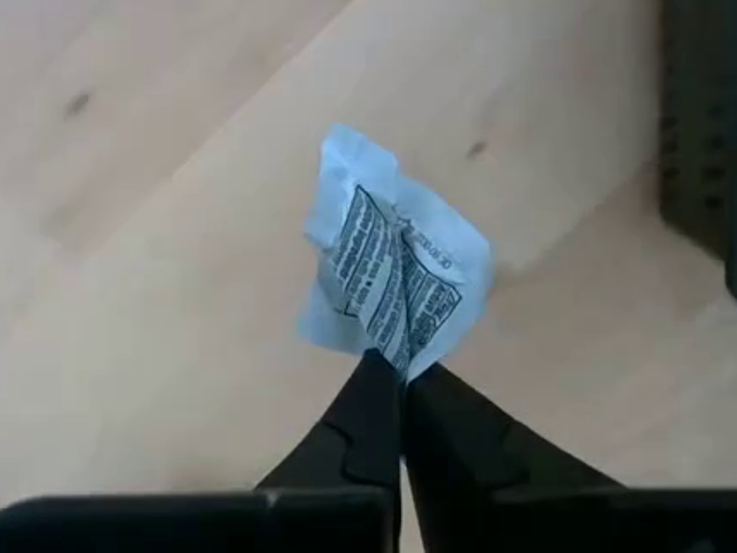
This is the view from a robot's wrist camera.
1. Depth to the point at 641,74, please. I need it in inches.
6.5 inches
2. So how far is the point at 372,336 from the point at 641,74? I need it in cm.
12.0 centimetres
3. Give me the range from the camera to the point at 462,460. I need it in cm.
6.6 centimetres
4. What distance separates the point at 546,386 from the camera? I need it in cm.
17.8 centimetres
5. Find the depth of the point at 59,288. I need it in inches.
6.4 inches
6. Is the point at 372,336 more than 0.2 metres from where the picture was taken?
No
